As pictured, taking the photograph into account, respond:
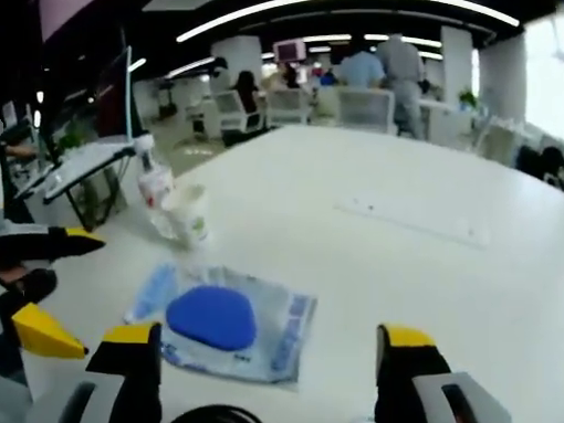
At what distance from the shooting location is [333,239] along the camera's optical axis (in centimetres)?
34.2

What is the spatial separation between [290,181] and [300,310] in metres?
0.339

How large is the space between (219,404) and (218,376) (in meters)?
0.032

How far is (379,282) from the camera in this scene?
0.263 meters

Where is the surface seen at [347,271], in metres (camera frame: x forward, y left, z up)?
(0.285, -0.085, -0.075)

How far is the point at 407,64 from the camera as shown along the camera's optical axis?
5.804ft

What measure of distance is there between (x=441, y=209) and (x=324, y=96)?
446.5 cm

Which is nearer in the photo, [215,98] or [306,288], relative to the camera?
[306,288]

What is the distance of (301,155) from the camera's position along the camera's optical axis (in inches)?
26.33

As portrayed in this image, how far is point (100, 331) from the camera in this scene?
0.680 feet

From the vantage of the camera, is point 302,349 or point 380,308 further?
point 380,308

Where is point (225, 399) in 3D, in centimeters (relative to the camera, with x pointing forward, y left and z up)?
(15.7, 4.8, -16.9)

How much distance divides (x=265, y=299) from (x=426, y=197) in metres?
0.387

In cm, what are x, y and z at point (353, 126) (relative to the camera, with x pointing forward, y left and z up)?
(169.8, -56.2, 66.6)

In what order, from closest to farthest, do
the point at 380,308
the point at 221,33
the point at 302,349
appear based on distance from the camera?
the point at 302,349, the point at 380,308, the point at 221,33

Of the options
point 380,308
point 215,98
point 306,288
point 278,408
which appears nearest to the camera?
point 278,408

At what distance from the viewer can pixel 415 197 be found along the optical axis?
42.6cm

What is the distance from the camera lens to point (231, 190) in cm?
50.7

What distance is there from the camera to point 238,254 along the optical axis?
32.8cm

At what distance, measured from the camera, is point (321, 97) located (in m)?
4.204

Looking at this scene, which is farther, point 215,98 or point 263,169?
point 215,98

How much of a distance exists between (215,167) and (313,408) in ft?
2.050

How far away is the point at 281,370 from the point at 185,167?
123.91 inches
